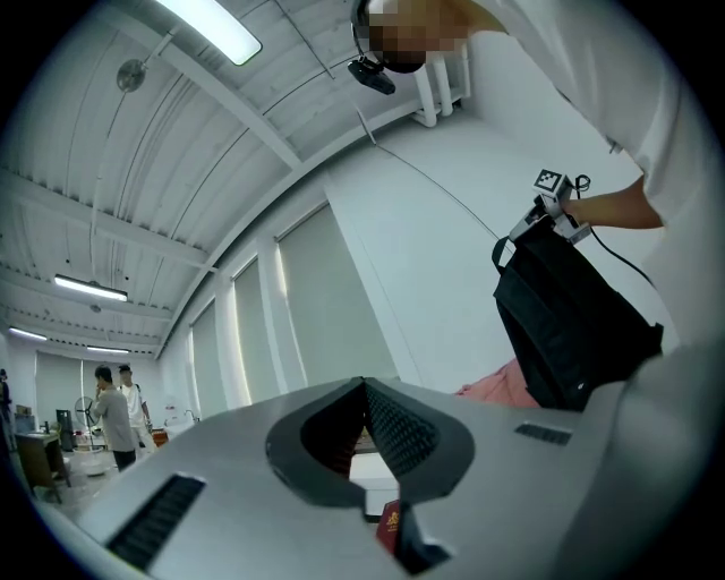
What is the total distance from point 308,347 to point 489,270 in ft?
4.45

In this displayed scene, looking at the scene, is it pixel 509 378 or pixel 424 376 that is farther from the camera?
pixel 424 376

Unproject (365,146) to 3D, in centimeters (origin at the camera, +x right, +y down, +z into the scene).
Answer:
(5.0, -139.1, 136.9)

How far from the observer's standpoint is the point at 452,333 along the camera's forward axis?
0.79m

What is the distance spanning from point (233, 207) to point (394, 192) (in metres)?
1.74

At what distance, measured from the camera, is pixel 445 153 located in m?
1.02

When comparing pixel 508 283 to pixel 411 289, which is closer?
pixel 508 283

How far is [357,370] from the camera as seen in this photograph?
3.698 feet

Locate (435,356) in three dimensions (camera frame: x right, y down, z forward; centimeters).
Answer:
(38.0, 33.4, 79.4)

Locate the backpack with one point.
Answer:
(572, 324)

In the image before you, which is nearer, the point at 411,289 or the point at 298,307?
the point at 411,289

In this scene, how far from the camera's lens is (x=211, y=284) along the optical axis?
81.12 inches

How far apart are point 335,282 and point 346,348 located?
20.22 inches

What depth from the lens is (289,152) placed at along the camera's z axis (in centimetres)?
115.6

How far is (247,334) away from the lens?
171.1cm

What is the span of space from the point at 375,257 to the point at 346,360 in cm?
74.8

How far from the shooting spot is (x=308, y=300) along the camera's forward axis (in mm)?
1425

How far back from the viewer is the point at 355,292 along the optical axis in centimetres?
126.6
